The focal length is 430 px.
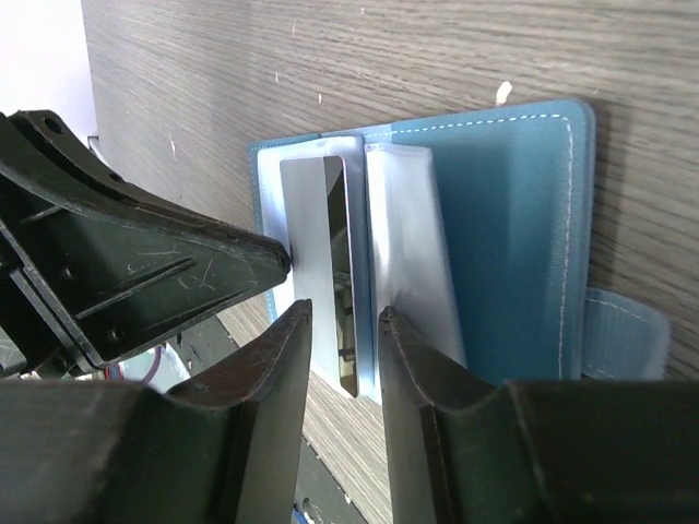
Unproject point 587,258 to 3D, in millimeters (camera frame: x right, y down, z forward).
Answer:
(53, -1, 95)

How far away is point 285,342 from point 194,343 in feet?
0.935

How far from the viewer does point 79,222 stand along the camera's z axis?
0.508 feet

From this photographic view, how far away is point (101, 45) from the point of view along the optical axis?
17.62 inches

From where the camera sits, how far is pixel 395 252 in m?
0.131

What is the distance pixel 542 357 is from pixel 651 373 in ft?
0.075

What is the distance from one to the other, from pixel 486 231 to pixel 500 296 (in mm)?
17

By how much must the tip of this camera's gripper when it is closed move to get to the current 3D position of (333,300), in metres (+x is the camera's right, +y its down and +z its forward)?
(-0.004, -0.004, 0.007)

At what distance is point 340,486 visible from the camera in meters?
0.211

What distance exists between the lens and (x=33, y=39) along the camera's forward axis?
528 mm

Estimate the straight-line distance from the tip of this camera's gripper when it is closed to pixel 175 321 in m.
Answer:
0.072

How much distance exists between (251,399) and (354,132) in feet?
0.348

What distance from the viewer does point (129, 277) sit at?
165mm

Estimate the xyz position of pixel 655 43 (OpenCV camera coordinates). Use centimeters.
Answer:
(5.7, -4.1, 7.9)

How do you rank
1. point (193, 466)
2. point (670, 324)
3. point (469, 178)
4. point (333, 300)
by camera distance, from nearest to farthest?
point (193, 466), point (670, 324), point (469, 178), point (333, 300)

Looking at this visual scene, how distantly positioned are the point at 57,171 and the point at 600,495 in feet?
0.599

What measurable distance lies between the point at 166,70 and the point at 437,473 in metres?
0.325

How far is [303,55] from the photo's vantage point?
0.168 metres

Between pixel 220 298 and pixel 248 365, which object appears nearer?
pixel 248 365

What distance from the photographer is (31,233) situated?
0.149 metres

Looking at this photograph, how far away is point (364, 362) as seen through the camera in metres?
0.156

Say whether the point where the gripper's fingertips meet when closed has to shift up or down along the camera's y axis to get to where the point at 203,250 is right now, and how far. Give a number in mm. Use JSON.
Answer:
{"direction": "up", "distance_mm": 22}

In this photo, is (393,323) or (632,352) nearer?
(632,352)

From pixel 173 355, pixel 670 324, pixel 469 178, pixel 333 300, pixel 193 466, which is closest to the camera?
pixel 193 466

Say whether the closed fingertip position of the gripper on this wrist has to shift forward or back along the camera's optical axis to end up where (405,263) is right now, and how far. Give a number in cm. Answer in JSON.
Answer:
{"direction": "back", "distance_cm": 2.1}

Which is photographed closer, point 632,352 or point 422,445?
point 422,445

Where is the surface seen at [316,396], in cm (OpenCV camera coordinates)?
(-1.7, 6.7, 21.3)
